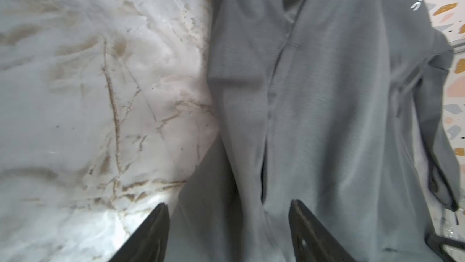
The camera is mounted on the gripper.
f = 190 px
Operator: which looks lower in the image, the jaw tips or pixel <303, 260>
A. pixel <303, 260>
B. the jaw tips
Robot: A
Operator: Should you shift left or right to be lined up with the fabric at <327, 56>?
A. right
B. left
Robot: A
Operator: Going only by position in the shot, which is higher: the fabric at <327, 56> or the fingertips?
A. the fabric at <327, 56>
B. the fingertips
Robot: A
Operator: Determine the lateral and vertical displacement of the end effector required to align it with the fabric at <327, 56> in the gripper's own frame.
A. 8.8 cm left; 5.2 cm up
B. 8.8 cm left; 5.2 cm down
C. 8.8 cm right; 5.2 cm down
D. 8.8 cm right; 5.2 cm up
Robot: D
